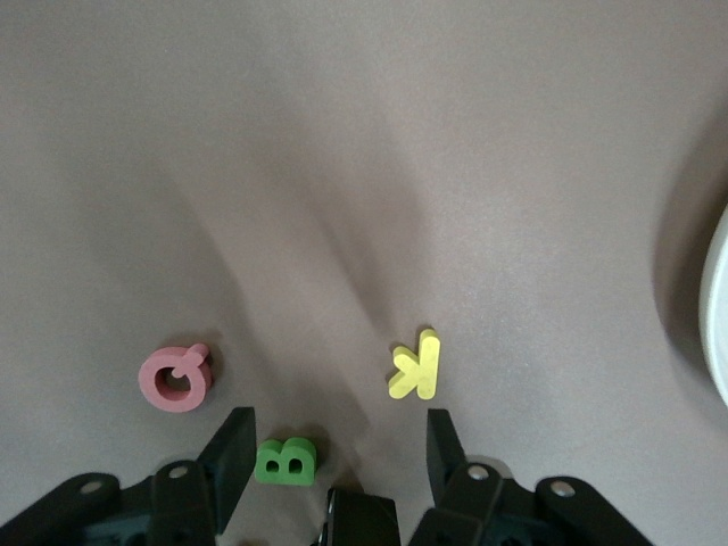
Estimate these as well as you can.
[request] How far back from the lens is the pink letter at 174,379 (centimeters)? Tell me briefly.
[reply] Measured from the camera, the pink letter at 174,379 is 21.7 cm away.
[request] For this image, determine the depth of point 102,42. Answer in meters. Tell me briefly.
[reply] The estimated depth of point 102,42 from the camera is 0.169 m.
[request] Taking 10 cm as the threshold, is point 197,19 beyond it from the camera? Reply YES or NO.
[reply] YES
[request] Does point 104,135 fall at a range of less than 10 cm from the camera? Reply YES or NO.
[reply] NO
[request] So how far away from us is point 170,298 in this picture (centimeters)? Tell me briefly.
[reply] Point 170,298 appears at a camera distance of 20.4 cm.
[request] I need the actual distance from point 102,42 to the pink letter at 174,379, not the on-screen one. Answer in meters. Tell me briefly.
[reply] The vector from point 102,42 to the pink letter at 174,379 has a length of 0.150 m.
